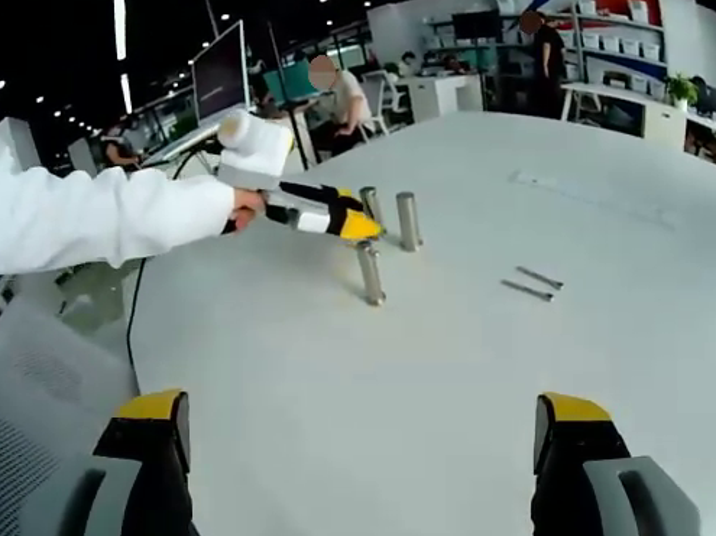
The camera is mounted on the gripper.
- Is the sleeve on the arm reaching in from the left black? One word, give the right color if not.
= White
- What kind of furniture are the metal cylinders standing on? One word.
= Table
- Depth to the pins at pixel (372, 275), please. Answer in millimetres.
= 264
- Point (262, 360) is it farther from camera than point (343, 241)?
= no
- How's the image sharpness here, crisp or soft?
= It's a bit soft, with fine detail smeared, especially in the background.
